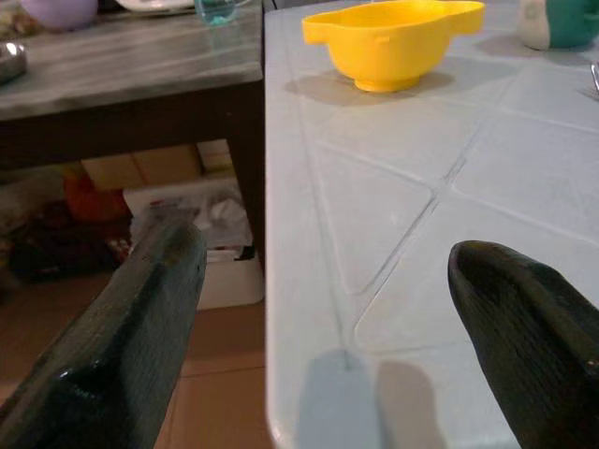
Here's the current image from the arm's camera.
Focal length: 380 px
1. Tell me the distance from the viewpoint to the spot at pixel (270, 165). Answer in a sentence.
Seen from the camera, the spot at pixel (270, 165) lies at a depth of 10.1 in.
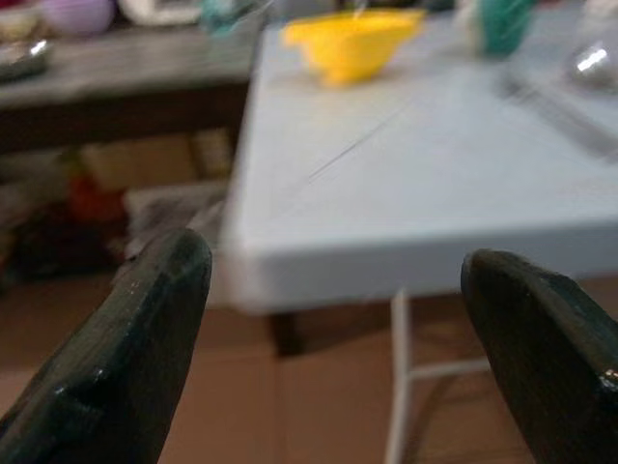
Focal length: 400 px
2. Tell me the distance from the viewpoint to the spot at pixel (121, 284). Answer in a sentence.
Seen from the camera, the spot at pixel (121, 284) lies at a depth of 2.8 in.
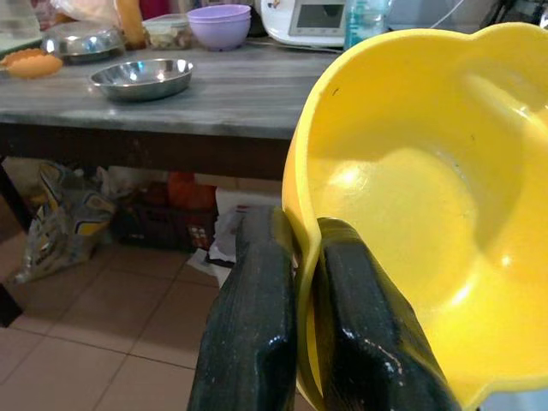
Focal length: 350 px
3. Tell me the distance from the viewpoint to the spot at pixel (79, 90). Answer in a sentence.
Seen from the camera, the spot at pixel (79, 90) lies at a depth of 22.5 in.
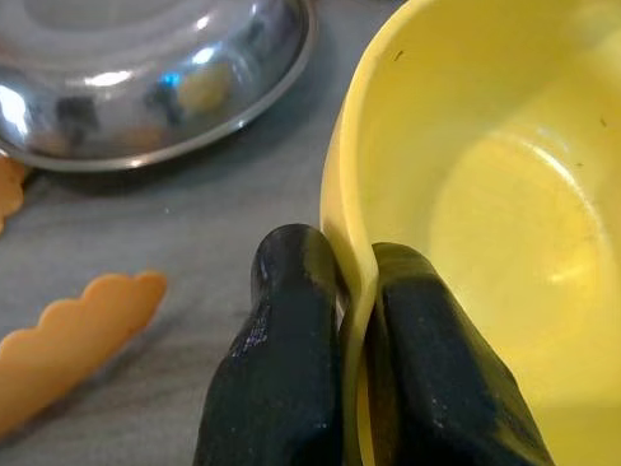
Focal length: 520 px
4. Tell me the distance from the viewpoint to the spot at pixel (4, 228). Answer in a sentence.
Seen from the camera, the spot at pixel (4, 228) lies at a depth of 9.0 in.
